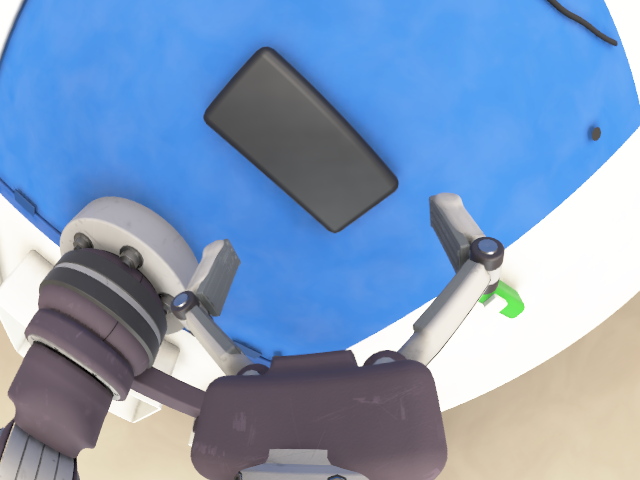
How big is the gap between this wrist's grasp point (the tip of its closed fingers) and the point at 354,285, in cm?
16.8

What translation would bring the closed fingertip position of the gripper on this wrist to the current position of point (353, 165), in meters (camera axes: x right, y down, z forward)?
(0.020, -0.047, 0.064)

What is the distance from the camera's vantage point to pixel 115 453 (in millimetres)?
805

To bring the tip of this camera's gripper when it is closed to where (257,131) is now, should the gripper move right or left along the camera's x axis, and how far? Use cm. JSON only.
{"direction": "left", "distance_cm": 4.5}

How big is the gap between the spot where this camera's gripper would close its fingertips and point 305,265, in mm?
146

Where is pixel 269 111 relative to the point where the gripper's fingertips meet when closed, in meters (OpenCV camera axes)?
(-0.036, -0.078, 0.042)

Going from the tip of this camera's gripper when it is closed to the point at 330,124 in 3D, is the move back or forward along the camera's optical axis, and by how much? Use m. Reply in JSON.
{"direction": "forward", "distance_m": 0.047}

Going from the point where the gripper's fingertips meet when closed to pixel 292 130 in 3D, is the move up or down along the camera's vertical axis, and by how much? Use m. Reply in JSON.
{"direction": "up", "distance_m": 0.067}

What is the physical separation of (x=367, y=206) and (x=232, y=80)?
0.131 meters

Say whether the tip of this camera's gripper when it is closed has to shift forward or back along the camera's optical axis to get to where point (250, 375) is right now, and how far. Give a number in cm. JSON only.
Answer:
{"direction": "back", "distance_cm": 6.7}

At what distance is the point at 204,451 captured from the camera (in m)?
0.046

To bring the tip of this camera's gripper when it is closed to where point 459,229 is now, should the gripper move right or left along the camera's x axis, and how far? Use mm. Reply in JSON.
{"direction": "right", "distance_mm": 45}

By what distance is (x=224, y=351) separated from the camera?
0.259ft

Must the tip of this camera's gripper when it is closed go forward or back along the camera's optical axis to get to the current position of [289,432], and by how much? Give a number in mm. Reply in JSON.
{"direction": "back", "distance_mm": 83}

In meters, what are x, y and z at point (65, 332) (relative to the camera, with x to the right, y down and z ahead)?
(-0.185, 0.067, 0.145)

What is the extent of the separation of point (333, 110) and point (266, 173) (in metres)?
0.064

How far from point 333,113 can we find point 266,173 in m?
0.063

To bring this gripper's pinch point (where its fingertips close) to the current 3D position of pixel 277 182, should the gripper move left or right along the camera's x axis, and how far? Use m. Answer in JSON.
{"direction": "left", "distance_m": 0.034}

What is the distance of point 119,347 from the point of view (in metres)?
0.179

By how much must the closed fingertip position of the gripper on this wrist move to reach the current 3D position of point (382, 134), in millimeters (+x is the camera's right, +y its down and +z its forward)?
(41, -71, 65)
